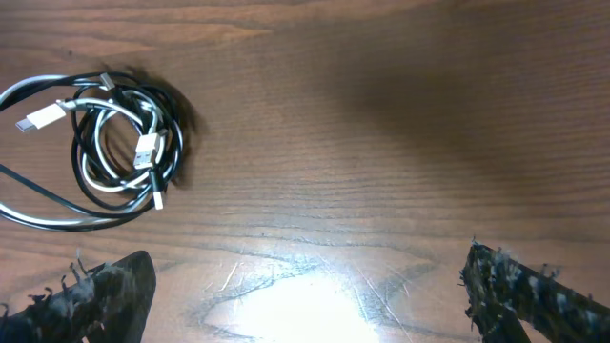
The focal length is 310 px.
Now find how far pixel (310, 99) is from pixel (391, 316).
A: 42.6cm
B: 10.5cm
C: 16.8cm
D: 26.7cm
C: 16.8cm
How much distance separates the camera from pixel (492, 292)?
A: 5.1cm
B: 8.1cm
B: 8.1cm
From this vantage point, how far off is pixel (391, 316)?
A: 129.2cm
B: 39.4cm
C: 71.3cm
D: 21.7cm
D: 21.7cm
What's the camera's distance to pixel (319, 87)?
A: 23.3cm
B: 11.3cm
A: 23.3cm
Between pixel (310, 99) and pixel (44, 62), which is further from where the shot was taken?
A: pixel (310, 99)
B: pixel (44, 62)
B: pixel (44, 62)
Please report the distance between the lens and pixel (162, 22).
A: 18.0cm
B: 25.8cm
B: 25.8cm
